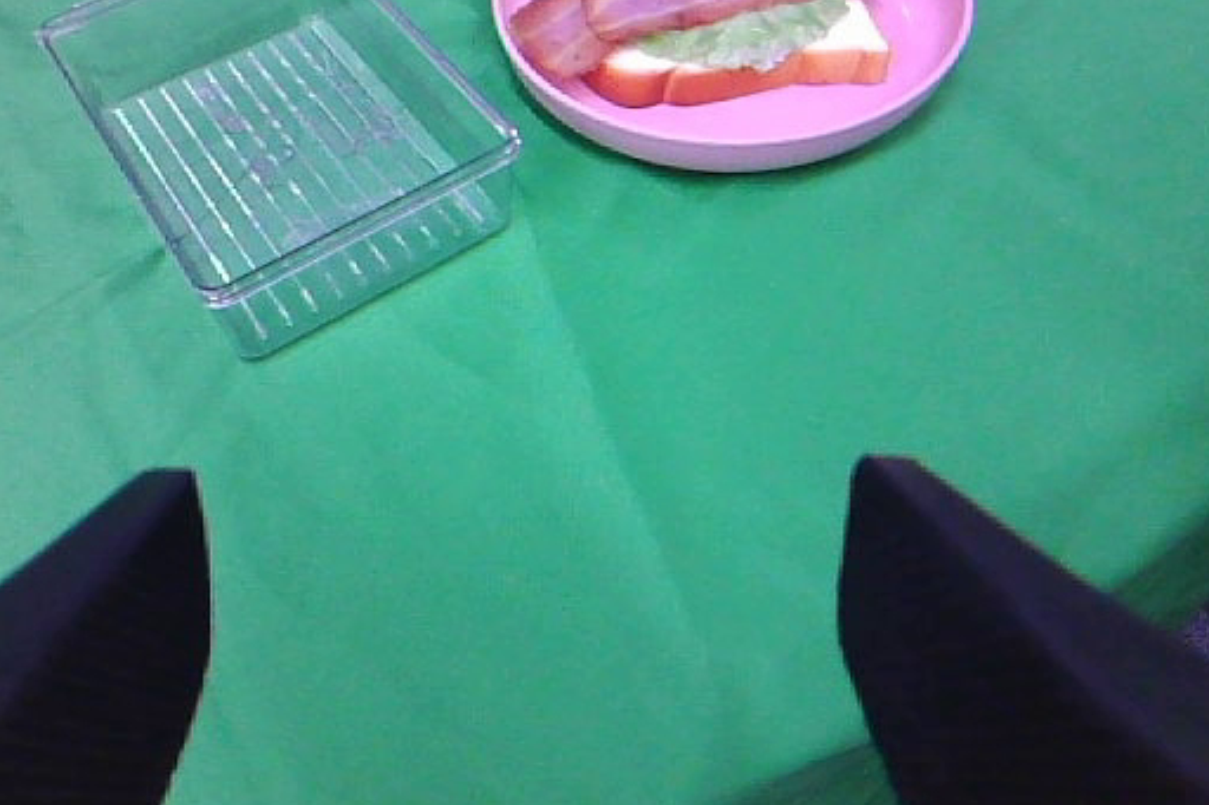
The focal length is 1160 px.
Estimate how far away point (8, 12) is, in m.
0.59
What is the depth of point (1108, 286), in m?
0.44
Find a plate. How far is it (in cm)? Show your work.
Location: (785, 126)
Endpoints: (494, 10), (971, 10)
Apparent span = 971 - 494 = 477 px
Real span: about 20.8 cm
Distance = focal length * real span / apparent span = 1160 * 20.8 / 477 = 50.6 cm
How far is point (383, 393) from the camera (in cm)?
43.0
